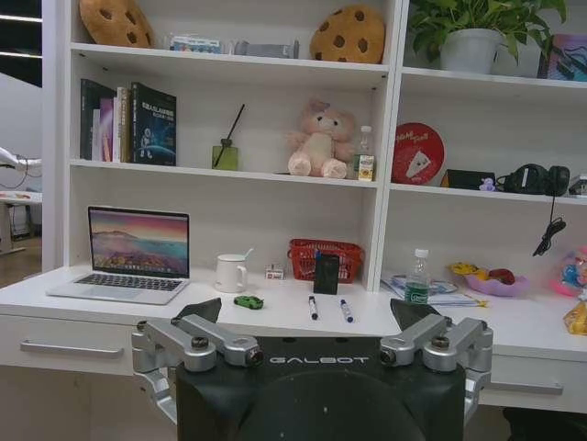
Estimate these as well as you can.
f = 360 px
Q: What's the range from the camera to point (266, 269), in meters?
A: Roughly 1.22 metres.
Q: What's the range from the camera to point (29, 220), in meters?
A: Roughly 5.30 metres.
Q: What's the range from the camera to point (431, 265), in meters?
A: Roughly 1.37 metres.
Q: What's the range from the camera to point (284, 196), in meters?
A: Roughly 1.35 metres.
Q: What's the range from the camera to point (113, 14), in meters?
A: Roughly 1.08 metres.
